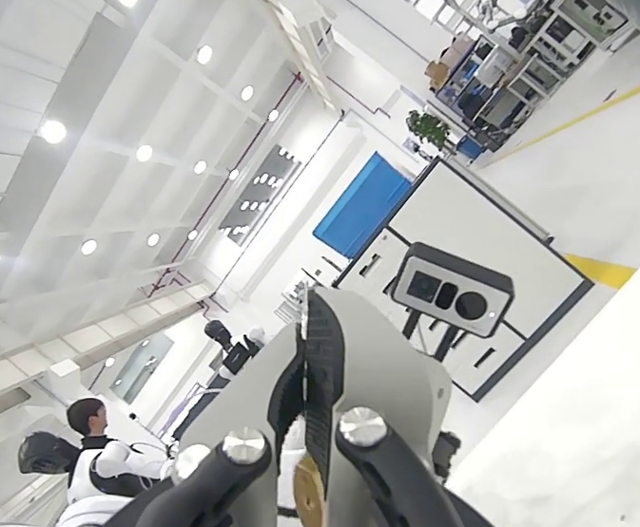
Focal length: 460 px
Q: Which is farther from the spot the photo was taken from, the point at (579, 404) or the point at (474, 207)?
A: point at (474, 207)
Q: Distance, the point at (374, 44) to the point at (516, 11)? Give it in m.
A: 1.87
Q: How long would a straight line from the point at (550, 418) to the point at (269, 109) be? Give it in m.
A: 6.94
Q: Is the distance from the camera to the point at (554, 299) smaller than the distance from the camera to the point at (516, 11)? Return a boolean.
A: true
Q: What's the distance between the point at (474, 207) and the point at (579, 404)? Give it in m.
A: 1.88
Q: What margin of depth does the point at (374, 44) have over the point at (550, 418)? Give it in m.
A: 5.41
